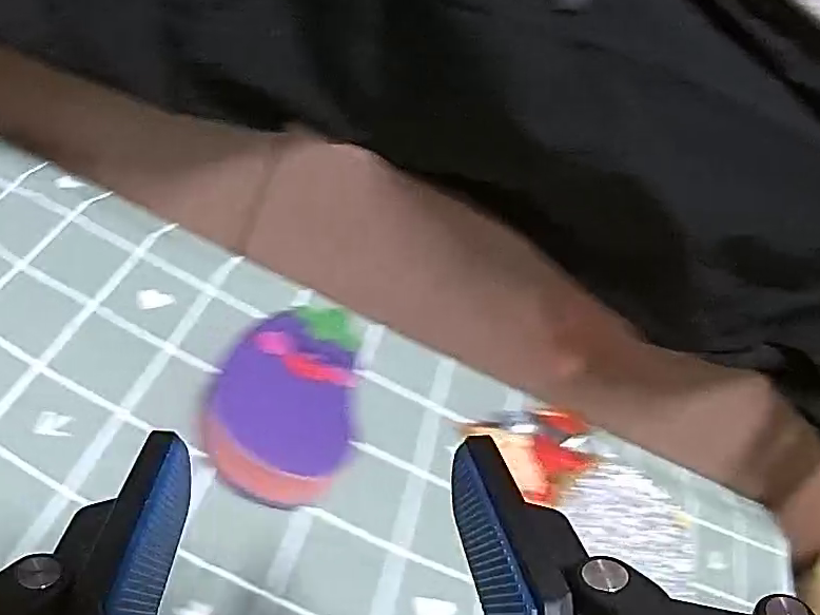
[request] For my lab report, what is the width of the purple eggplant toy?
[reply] roughly 7.0 centimeters
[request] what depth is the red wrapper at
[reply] roughly 34.4 centimeters
